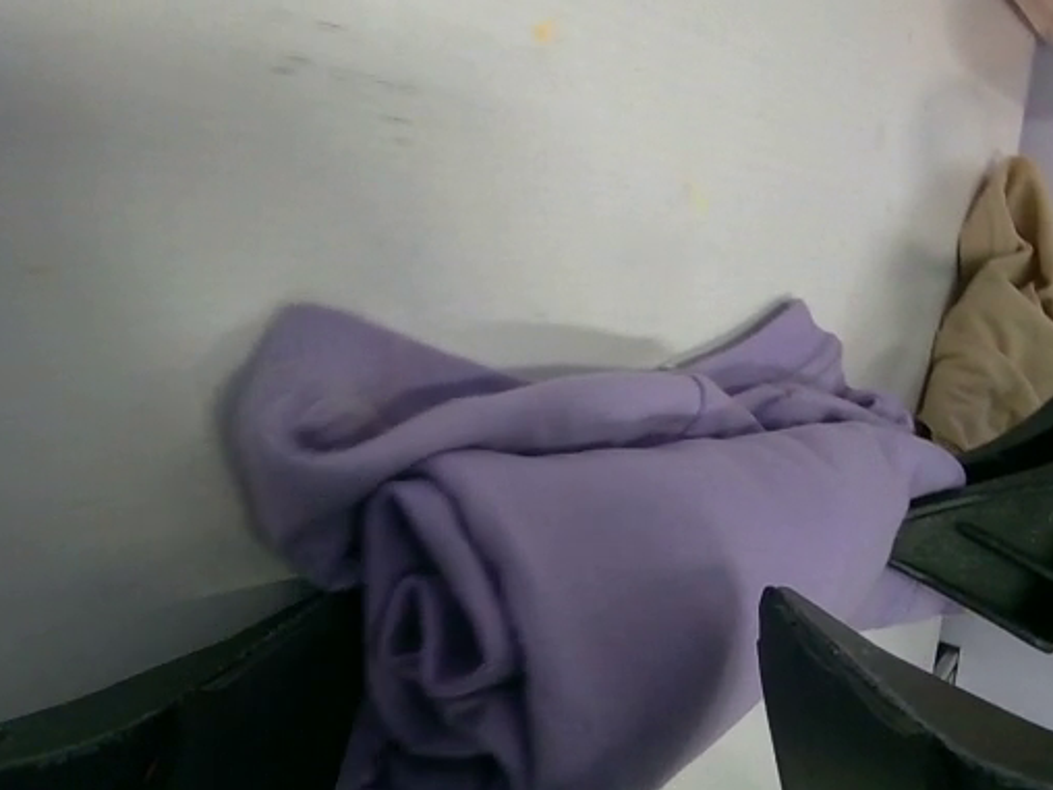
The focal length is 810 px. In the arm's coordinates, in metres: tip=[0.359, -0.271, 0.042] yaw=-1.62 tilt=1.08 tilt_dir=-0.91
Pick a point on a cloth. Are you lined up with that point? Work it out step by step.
Cloth: pixel (1022, 326)
Where the gripper would land if it went straight down: (557, 599)
Gap right in the image ≈ 0.395 m
Gap up in the image ≈ 0.035 m
Image right, in the arm's axes = (cos(yaw), sin(yaw)) = (cos(-1.62), sin(-1.62)) = (-0.049, -0.999)
Image up, in the arm's axes = (-sin(yaw), cos(yaw)) = (0.999, -0.049)
Move = gap right × image right + gap up × image up = 0.395 × (-0.049, -0.999) + 0.035 × (0.999, -0.049) = (0.016, -0.396) m
New position = tip + move = (0.359, -0.271) + (0.016, -0.396) = (0.375, -0.667) m
Length of the move = √(0.016² + (-0.396)²) = 0.396 m
Lined up (within 0.02 m)? 0.396 ≥ 0.02, so no
